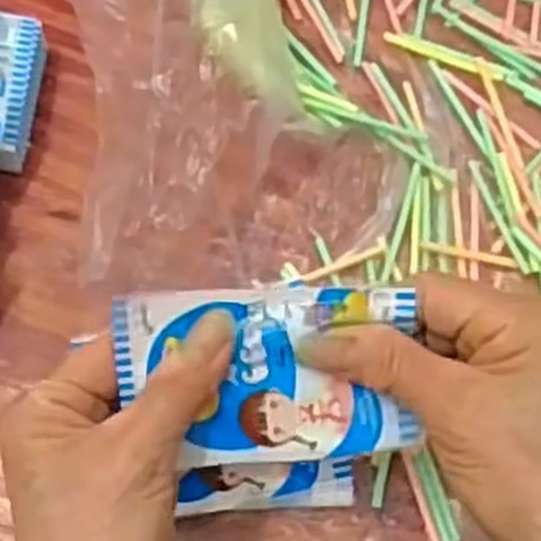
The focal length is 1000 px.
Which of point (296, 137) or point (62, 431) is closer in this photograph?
point (62, 431)

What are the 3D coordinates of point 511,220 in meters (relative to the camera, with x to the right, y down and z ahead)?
(0.111, -0.022, 0.462)

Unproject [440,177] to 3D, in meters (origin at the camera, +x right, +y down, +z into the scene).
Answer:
(0.079, -0.043, 0.469)

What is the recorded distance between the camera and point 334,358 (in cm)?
33.9

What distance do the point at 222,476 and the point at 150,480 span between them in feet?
0.322

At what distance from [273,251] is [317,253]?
20mm

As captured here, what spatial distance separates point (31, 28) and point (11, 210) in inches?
3.46

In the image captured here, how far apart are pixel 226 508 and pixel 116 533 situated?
107mm

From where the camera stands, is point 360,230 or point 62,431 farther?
point 360,230

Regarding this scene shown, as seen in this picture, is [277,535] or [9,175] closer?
[277,535]

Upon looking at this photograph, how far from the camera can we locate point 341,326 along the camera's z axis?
0.337 metres

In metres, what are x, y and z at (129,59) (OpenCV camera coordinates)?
(-0.065, -0.097, 0.469)

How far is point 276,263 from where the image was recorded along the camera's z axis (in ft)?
1.493

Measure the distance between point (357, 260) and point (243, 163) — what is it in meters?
0.069

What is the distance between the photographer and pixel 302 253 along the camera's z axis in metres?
0.458

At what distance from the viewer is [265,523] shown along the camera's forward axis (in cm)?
41.1

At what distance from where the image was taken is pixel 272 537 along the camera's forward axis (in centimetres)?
40.7

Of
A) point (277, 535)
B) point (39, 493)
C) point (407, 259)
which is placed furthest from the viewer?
point (407, 259)

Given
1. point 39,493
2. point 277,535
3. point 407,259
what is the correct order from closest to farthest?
point 39,493
point 277,535
point 407,259

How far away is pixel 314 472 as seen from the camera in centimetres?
41.3

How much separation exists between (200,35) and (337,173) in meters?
0.091

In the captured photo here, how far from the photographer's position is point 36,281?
17.98 inches

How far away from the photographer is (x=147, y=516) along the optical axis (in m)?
0.312
